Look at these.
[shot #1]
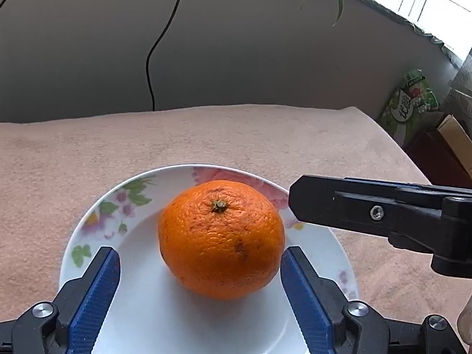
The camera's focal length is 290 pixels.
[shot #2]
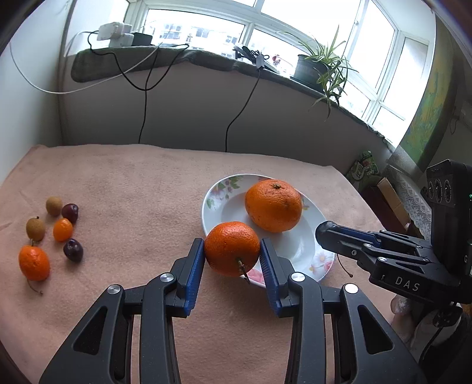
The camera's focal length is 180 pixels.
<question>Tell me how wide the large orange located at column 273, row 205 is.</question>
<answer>2.8 inches</answer>
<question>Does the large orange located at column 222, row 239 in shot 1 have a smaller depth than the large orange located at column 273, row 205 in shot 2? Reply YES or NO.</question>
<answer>YES</answer>
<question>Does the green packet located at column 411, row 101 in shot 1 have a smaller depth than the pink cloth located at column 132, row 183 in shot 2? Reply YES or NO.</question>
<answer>NO</answer>
